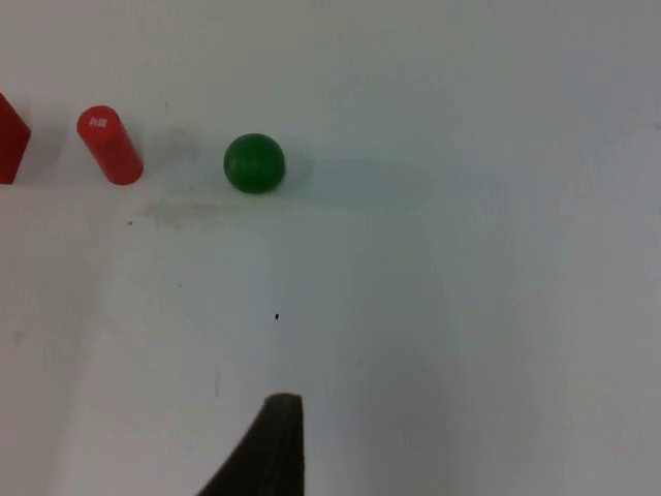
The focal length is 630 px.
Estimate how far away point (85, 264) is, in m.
0.445
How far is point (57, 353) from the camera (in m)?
0.419
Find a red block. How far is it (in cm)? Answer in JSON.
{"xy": [101, 131], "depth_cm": 41.9}
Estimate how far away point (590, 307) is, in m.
0.431
